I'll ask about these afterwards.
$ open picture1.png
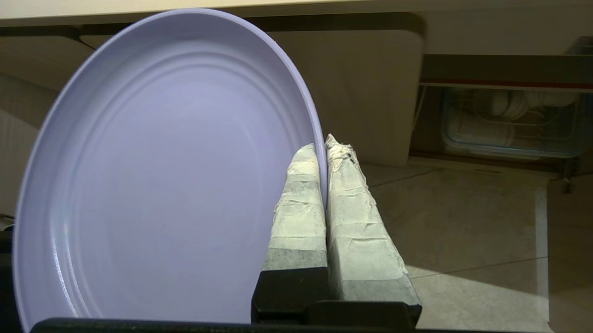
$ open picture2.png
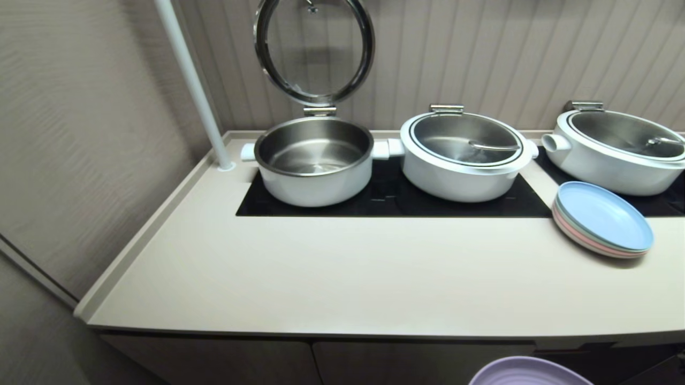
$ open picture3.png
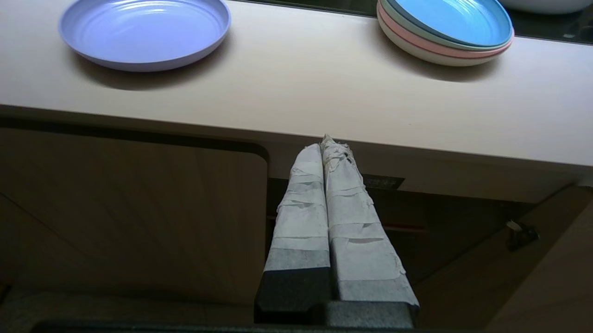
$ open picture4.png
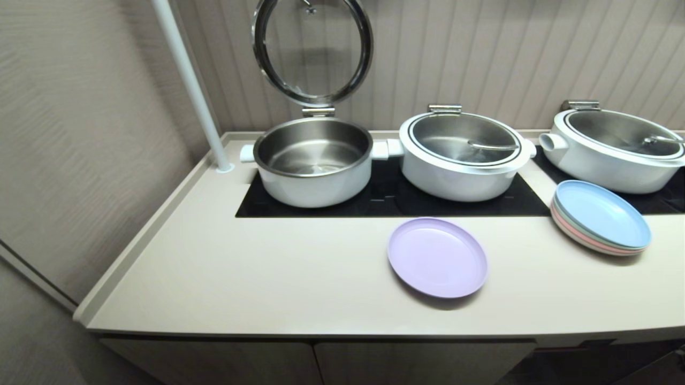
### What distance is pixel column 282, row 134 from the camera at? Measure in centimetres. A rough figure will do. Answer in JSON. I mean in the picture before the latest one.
{"result_cm": 31}

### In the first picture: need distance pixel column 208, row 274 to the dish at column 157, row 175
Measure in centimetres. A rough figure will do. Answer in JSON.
{"result_cm": 6}

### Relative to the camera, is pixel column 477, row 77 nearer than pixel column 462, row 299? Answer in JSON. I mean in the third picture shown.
{"result": true}

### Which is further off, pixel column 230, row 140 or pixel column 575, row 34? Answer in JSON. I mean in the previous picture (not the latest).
{"result": "pixel column 575, row 34"}

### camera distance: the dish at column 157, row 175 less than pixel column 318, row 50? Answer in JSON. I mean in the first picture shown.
{"result": true}

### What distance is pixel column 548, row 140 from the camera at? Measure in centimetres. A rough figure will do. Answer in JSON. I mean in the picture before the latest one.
{"result_cm": 35}

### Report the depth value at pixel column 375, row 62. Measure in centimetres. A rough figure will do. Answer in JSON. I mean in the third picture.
{"result_cm": 40}

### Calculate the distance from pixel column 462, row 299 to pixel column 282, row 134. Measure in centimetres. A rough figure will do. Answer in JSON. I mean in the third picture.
{"result_cm": 52}

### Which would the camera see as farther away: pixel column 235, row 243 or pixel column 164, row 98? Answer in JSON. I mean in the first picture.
{"result": "pixel column 164, row 98"}

